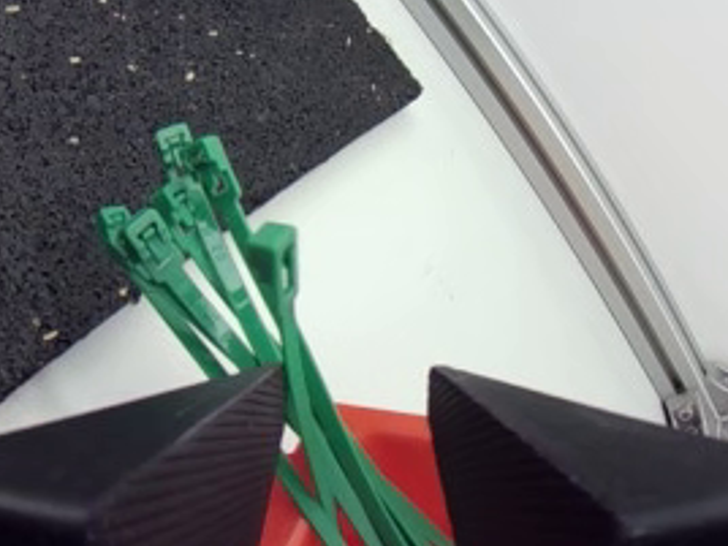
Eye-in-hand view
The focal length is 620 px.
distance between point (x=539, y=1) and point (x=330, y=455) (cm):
37.9
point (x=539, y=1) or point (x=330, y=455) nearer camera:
point (x=330, y=455)
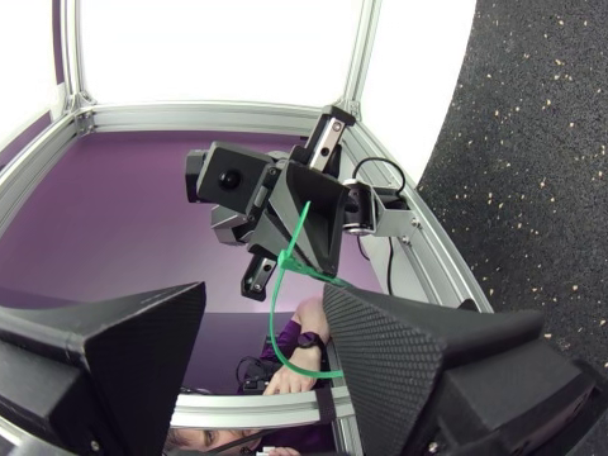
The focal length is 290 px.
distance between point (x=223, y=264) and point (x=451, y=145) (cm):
146.5
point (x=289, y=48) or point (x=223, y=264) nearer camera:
point (x=289, y=48)
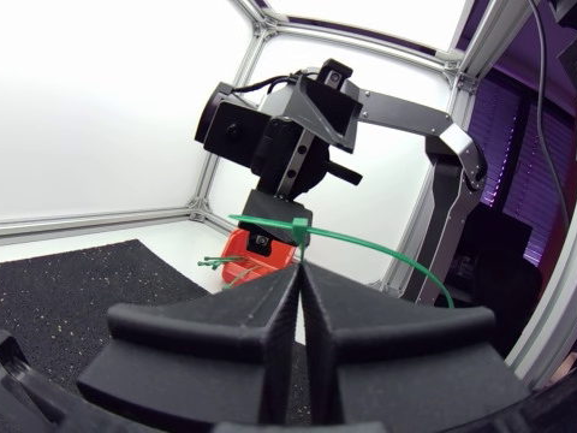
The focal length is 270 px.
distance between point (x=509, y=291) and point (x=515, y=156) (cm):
156.8
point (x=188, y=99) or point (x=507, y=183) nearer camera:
point (x=188, y=99)
